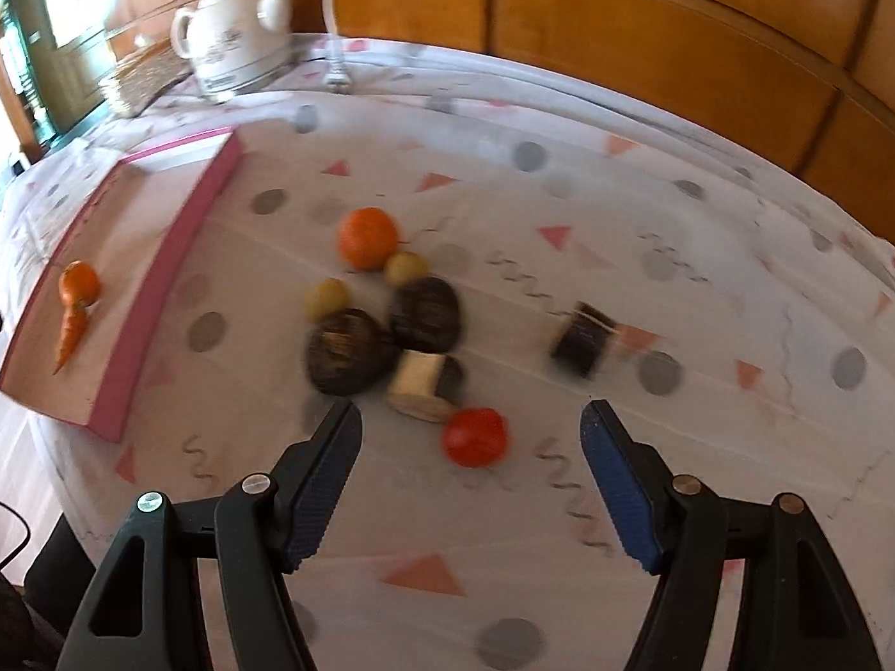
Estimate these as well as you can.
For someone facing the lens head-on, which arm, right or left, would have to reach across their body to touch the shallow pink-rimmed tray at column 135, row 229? Left.
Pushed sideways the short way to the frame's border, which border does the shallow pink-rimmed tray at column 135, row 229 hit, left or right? Left.
